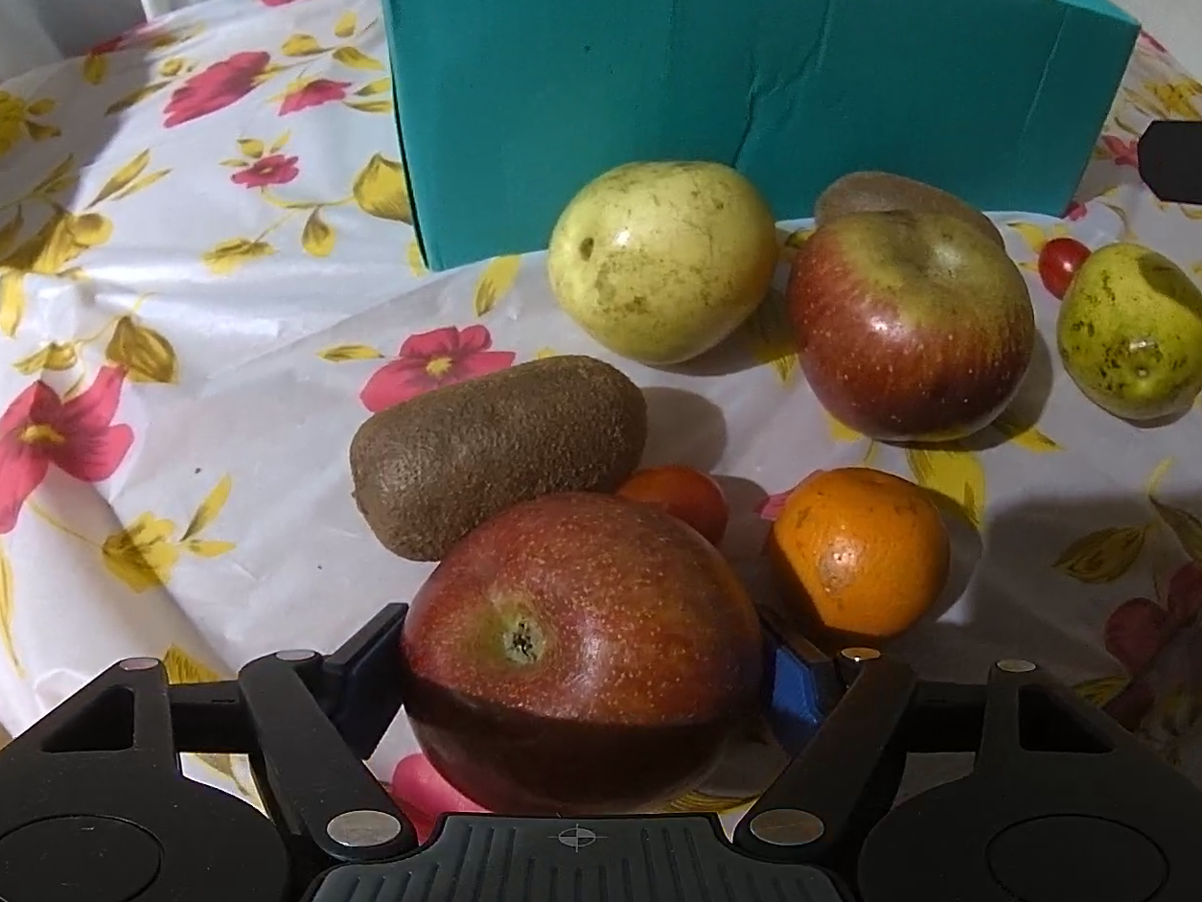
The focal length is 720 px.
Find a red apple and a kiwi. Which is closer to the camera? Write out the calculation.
Red apple: pixel (580, 651), depth ≈ 10.4 cm
Kiwi: pixel (441, 460), depth ≈ 14.5 cm
Comparison: 10.4 < 14.5
Closer: red apple
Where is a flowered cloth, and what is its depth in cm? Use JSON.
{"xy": [117, 296], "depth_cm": 23.1}
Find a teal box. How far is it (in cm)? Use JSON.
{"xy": [585, 14], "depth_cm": 16.9}
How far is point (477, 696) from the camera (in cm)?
10.7
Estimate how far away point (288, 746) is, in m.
0.073
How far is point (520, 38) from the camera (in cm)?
17.2
